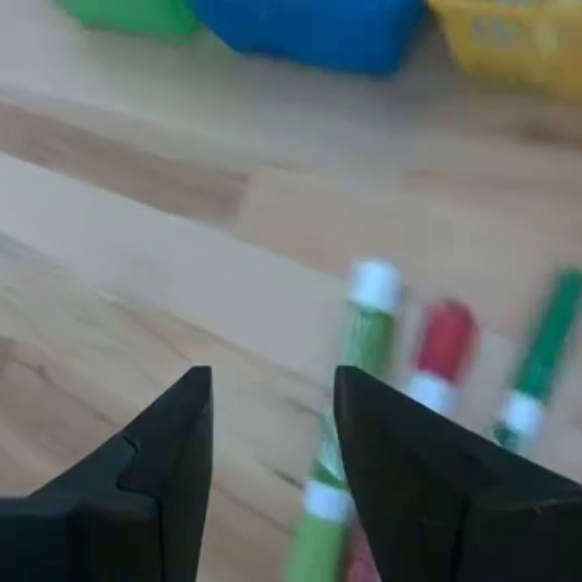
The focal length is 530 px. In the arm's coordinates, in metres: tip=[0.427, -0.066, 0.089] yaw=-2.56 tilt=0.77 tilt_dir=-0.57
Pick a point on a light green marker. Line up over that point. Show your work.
Light green marker: at (320, 540)
Spot straight below the gripper: (350, 424)
Gap right in the image ≈ -0.011 m
Gap up in the image ≈ -0.039 m
Image right, in the arm's axes = (cos(yaw), sin(yaw)) = (cos(-2.56), sin(-2.56)) = (-0.836, -0.549)
Image up, in the arm's axes = (-sin(yaw), cos(yaw)) = (0.549, -0.836)
Move = gap right × image right + gap up × image up = -0.011 × (-0.836, -0.549) + (-0.039) × (0.549, -0.836) = (-0.012, 0.039) m
Target = tip + move = (0.427, -0.066) + (-0.012, 0.039) = (0.415, -0.027) m
Length of the move = √((-0.012)² + 0.039²) = 0.041 m
Lined up before moving (within 0.02 m)? 0.041 ≥ 0.02, so no
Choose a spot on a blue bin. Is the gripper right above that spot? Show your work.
Blue bin: at (345, 34)
Spot straight below the gripper: (350, 424)
Gap right in the image ≈ 0.014 m
Gap up in the image ≈ 0.152 m
Image right, in the arm's axes = (cos(yaw), sin(yaw)) = (cos(-2.56), sin(-2.56)) = (-0.836, -0.549)
Image up, in the arm's axes = (-sin(yaw), cos(yaw)) = (0.549, -0.836)
Move = gap right × image right + gap up × image up = 0.014 × (-0.836, -0.549) + 0.152 × (0.549, -0.836) = (0.072, -0.135) m
Target = tip + move = (0.427, -0.066) + (0.072, -0.135) = (0.499, -0.201) m
Length of the move = √(0.072² + (-0.135)²) = 0.153 m
Lined up (within 0.02 m)? 0.153 ≥ 0.02, so no
